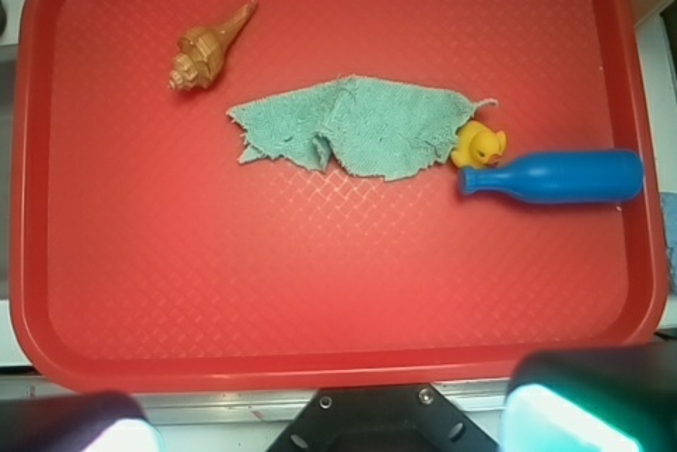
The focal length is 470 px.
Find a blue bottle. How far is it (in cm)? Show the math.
Pixel: (554, 177)
Edge pixels: (460, 181), (643, 175)
Apparent size = √((643 - 460)² + (181 - 175)²) = 183 px
Real size ≈ 11.8 cm
Distance = focal length × real size / apparent size = 470 × 11.8 / 183 = 30.3 cm
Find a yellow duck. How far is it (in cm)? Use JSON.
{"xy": [480, 144], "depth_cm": 29.1}
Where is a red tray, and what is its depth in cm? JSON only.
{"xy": [333, 369], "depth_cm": 27.9}
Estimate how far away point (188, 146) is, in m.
0.31
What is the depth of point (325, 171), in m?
0.30
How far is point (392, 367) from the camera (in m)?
0.28
